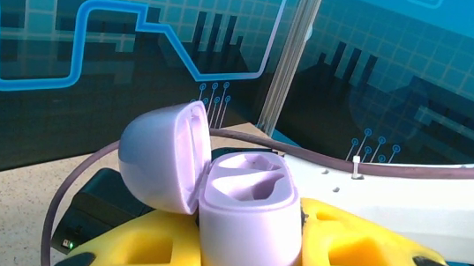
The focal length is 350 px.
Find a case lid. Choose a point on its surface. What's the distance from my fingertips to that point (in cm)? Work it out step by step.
Where the fingertips would meet: at (252, 218), depth ~ 9.3 cm
Case lid: at (164, 147), depth ~ 6.5 cm
Forward = object depth - fingertip depth = 6.5 - 9.3 = -2.8 cm
Right of the fingertips ~ -1.7 cm
Down from the fingertips ~ -2.4 cm
Straight-line distance = sqrt(forward**2 + right**2 + down**2) = sqrt((-2.8)**2 + (-1.7)**2 + (-2.4)**2) = 4.1 cm
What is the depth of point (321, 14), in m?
0.882
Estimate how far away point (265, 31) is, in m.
0.851
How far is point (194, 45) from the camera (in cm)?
71.9
